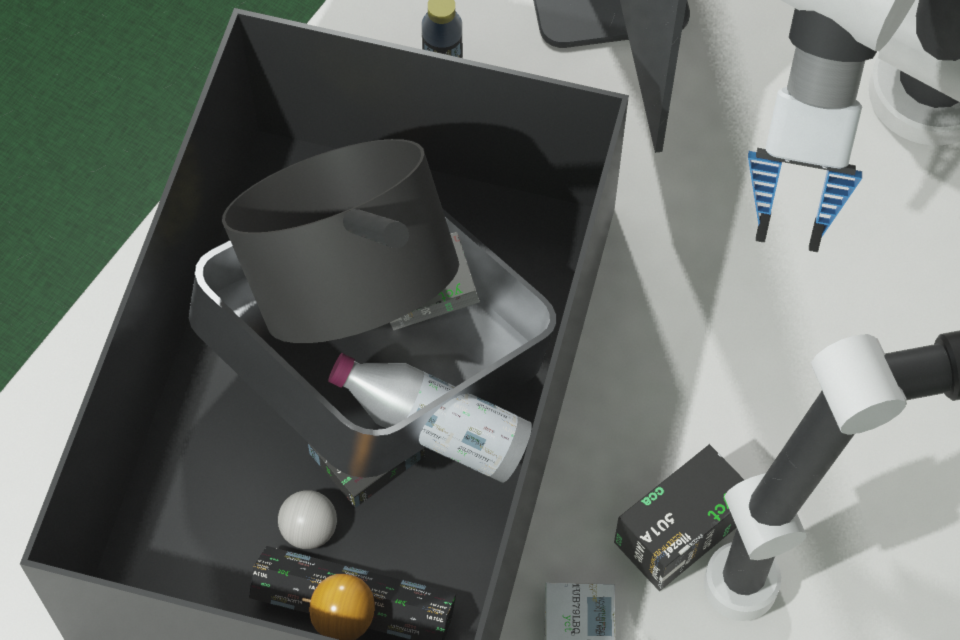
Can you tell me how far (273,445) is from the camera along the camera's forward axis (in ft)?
6.585

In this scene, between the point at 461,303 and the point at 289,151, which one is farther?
the point at 289,151

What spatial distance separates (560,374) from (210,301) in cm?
33.8

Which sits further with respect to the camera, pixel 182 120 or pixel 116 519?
pixel 182 120

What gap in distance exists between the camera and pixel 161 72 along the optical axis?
315.1cm

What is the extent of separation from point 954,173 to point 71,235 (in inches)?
55.83

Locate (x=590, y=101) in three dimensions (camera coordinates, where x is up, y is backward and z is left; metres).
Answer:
(0.213, -1.955, -0.108)

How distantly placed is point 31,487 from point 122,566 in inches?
5.05

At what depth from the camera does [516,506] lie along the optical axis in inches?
68.75

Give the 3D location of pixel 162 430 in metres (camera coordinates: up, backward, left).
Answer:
(-0.111, -2.014, 0.319)

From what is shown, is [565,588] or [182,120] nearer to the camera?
[565,588]

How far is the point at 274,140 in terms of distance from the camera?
2.168 m

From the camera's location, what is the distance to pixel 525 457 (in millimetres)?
1767

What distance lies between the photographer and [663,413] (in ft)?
6.651

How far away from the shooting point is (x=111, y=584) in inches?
67.44

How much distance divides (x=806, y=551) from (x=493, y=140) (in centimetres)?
52.3

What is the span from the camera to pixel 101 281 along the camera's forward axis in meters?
2.093

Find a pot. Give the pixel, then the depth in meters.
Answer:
(334, 253), 1.797 meters
